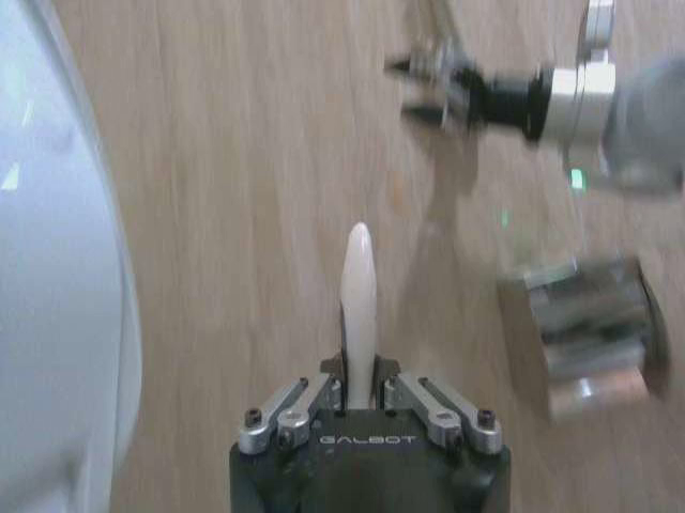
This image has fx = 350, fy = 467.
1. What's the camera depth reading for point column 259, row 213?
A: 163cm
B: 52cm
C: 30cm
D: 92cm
B
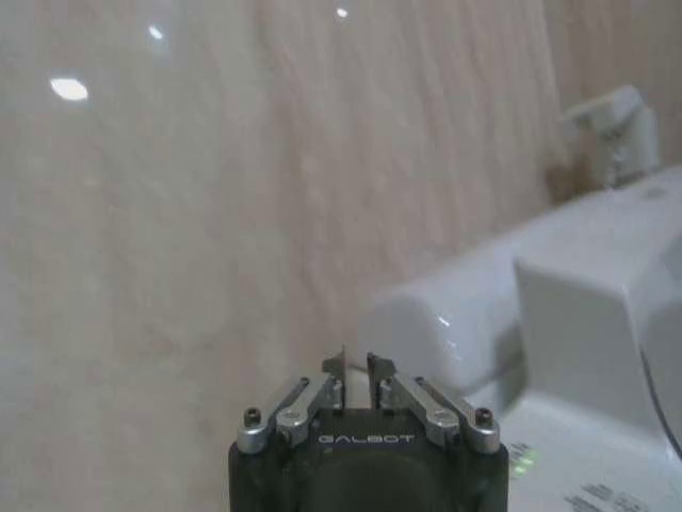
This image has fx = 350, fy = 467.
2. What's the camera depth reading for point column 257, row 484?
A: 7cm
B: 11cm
B
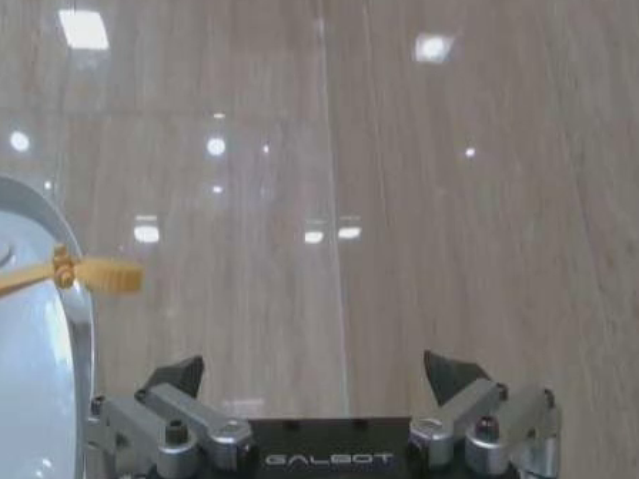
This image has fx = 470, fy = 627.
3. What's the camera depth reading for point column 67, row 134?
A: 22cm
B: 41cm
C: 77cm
C
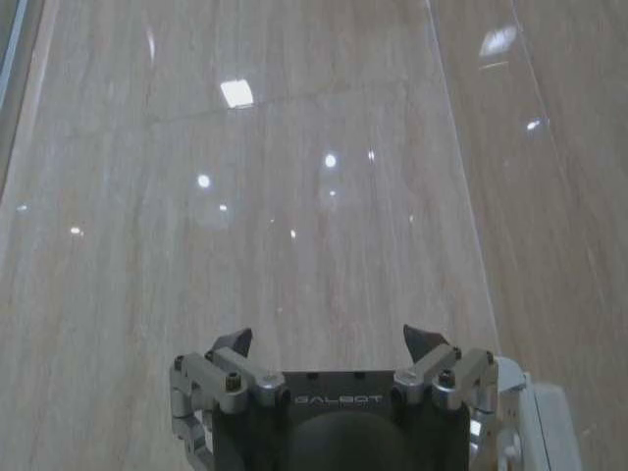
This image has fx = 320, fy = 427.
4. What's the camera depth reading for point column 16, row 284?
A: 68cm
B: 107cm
A
